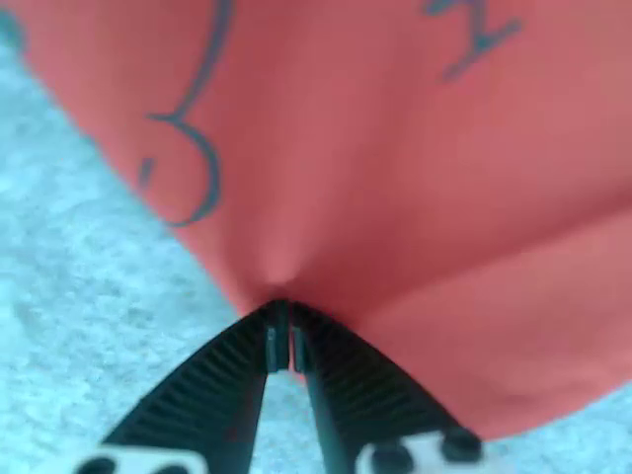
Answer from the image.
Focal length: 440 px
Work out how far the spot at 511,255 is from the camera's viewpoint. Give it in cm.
It's roughly 12.3 centimetres from the lens.
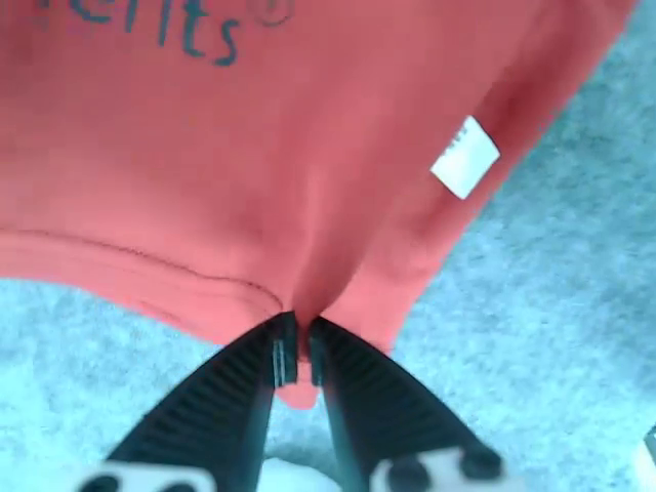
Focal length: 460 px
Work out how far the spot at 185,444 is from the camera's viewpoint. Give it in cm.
It's roughly 8.3 centimetres from the lens.
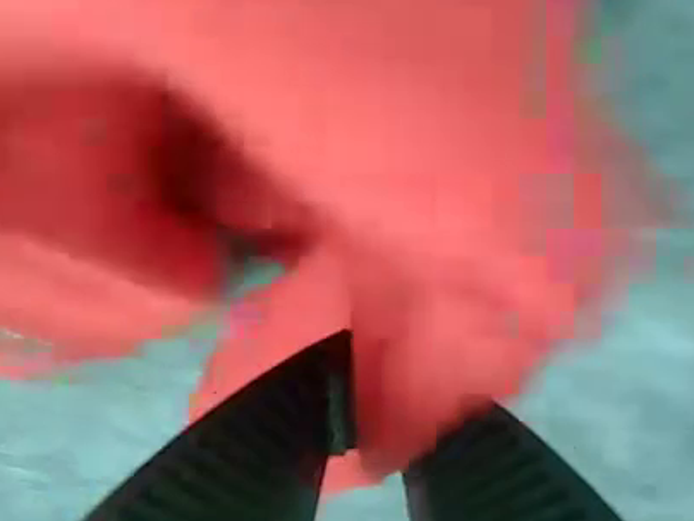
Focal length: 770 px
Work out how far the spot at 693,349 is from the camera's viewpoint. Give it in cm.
It's roughly 17.3 centimetres from the lens.
